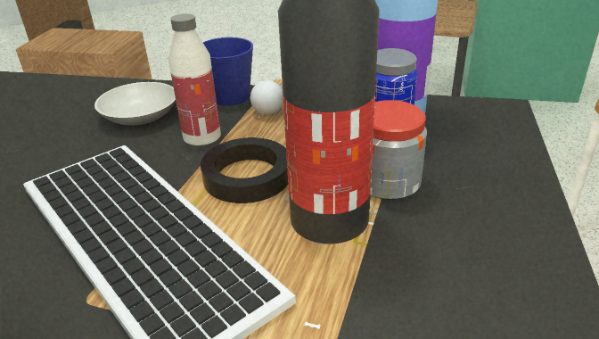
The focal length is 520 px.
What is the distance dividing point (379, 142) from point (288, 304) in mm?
201

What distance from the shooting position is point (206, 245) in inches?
20.77

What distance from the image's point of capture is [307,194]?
0.52 metres

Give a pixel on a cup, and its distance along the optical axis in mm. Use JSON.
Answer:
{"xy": [231, 69], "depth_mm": 773}

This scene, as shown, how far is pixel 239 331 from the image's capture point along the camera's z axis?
1.440 feet

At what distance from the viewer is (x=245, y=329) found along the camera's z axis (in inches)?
17.41

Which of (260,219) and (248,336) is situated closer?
(248,336)

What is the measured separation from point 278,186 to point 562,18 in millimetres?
2034

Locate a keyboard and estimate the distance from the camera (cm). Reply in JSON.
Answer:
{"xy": [158, 261], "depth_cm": 50.7}

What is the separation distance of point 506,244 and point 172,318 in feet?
1.11

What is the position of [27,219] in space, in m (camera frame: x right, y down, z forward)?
(-0.309, 0.056, 0.599)

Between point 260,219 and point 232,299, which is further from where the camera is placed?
point 260,219

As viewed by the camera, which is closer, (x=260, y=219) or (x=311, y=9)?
(x=311, y=9)

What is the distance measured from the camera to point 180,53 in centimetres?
65.1

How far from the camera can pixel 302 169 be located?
502 millimetres

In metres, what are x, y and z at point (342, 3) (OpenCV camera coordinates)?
(0.035, -0.133, 0.412)

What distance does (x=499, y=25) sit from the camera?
2.23 m

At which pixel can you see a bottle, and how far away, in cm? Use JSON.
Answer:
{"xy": [192, 83], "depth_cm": 66.8}

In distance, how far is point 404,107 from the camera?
0.59 m

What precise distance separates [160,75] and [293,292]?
8.121 ft

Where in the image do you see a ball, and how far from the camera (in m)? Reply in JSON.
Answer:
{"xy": [266, 97], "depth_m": 0.751}
